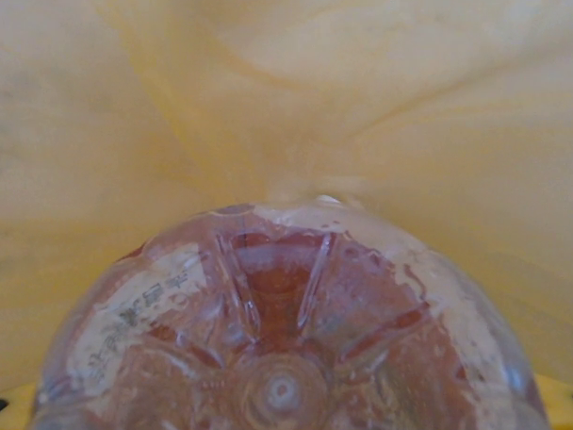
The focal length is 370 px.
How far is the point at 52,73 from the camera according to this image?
294 millimetres

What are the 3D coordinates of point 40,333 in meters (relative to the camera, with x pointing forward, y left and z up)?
(0.269, 0.183, -0.088)

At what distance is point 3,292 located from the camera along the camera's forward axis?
0.27 meters

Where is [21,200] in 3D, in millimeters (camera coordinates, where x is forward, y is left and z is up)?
(281, 206, 11)

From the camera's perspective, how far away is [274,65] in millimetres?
273

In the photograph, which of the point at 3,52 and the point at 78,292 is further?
the point at 3,52

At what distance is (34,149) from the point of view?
286 millimetres

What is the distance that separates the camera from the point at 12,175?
283mm

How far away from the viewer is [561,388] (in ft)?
0.21

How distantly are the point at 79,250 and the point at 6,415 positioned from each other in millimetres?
246

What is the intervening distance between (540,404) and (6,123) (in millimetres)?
364

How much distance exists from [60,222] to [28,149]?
0.06 m

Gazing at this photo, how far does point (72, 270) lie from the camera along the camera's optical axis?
0.905ft

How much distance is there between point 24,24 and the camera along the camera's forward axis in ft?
0.98
